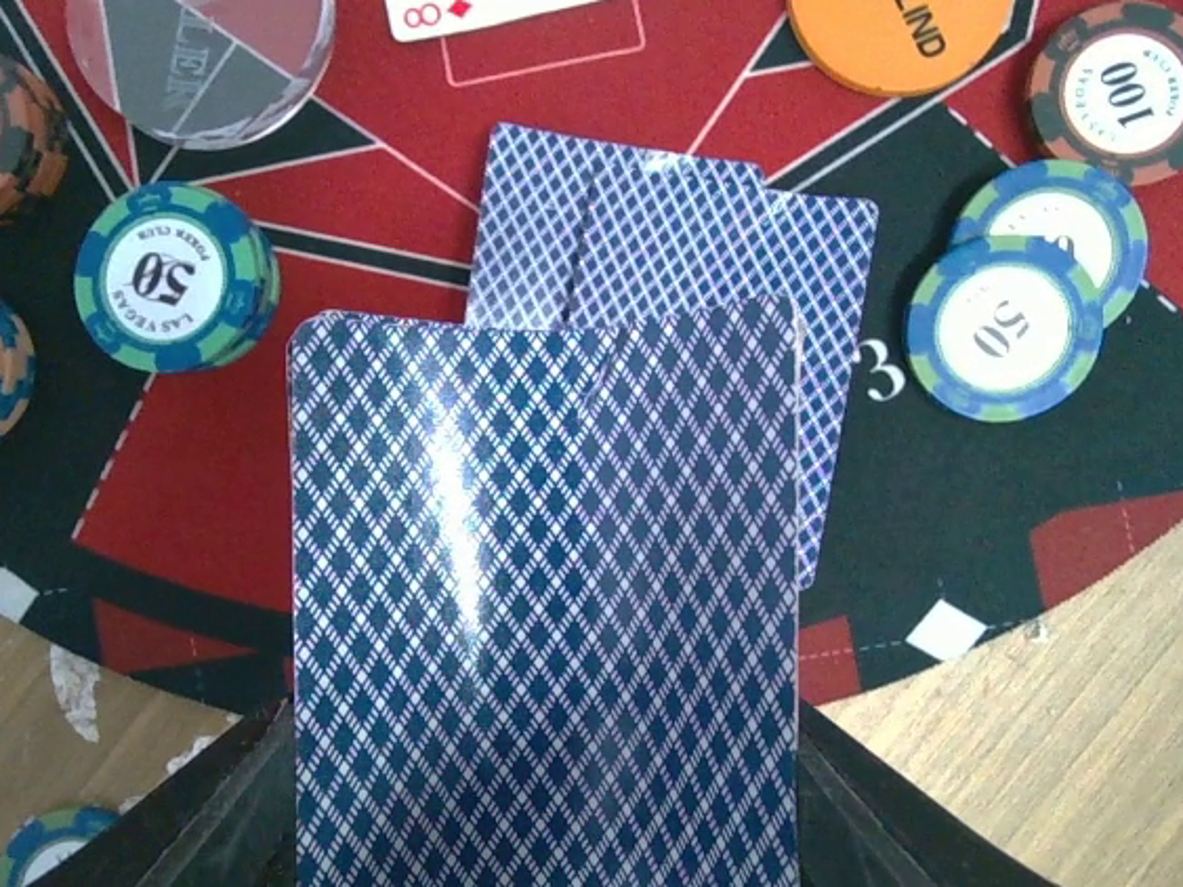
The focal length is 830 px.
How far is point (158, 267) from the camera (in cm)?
17.4
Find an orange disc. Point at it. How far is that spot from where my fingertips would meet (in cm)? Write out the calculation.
Where the fingertips would meet: at (532, 750), depth ≈ 9.5 cm
Orange disc: at (891, 15), depth ≈ 18.1 cm
Forward = object depth - fingertip depth = 18.1 - 9.5 = 8.6 cm
Right of the fingertips ≈ 8.0 cm
Down from the fingertips ≈ -13.1 cm
Distance = √(forward² + right² + down²) = √(8.6² + 8.0² + (-13.1)²) = 17.6 cm
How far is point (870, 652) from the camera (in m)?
0.180
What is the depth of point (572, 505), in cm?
8.0
